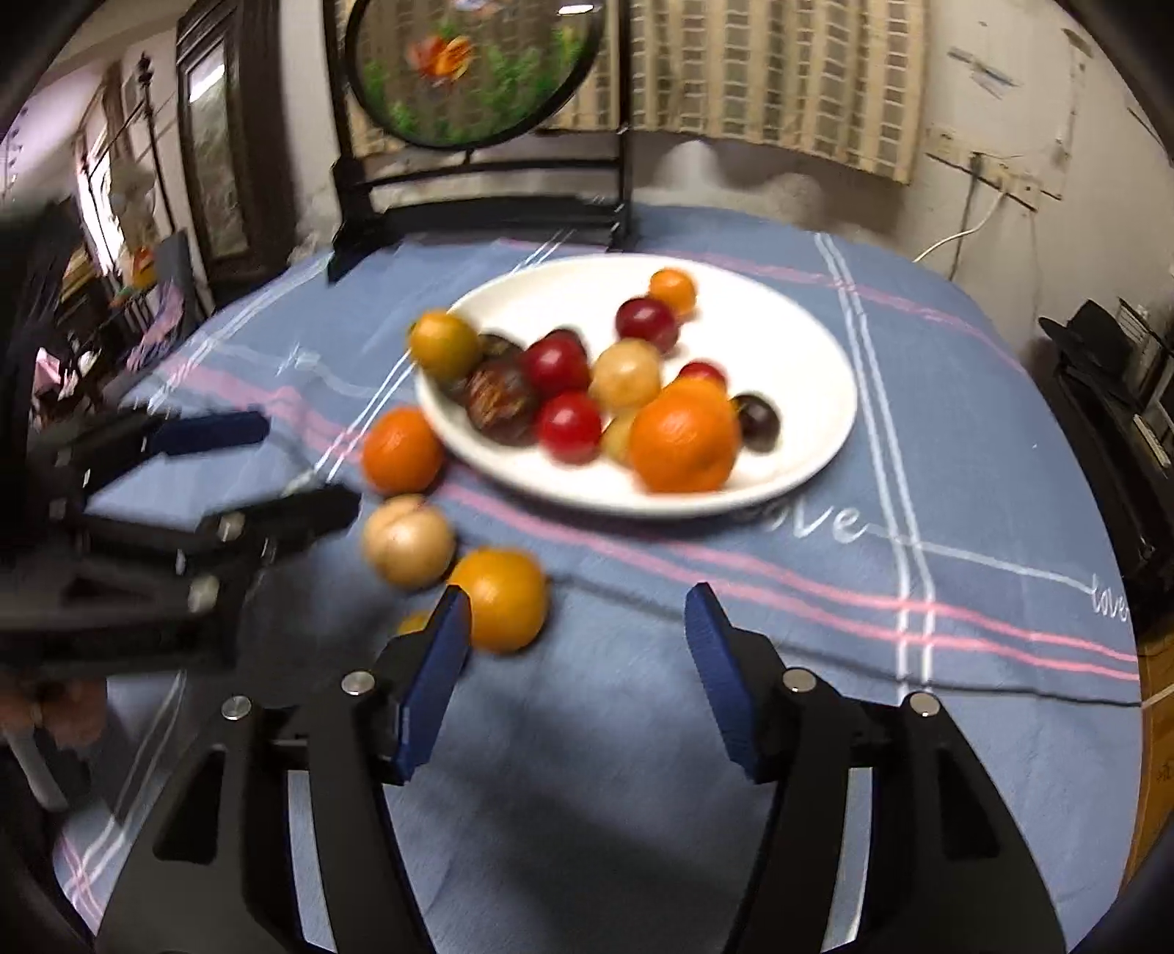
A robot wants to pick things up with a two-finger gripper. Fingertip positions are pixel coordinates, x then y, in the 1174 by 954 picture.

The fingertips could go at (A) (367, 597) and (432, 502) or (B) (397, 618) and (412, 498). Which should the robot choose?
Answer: A

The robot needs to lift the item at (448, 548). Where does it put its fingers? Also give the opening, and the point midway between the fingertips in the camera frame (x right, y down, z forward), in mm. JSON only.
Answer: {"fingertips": [[362, 550], [470, 550]], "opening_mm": 53, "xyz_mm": [-73, 31, 185]}

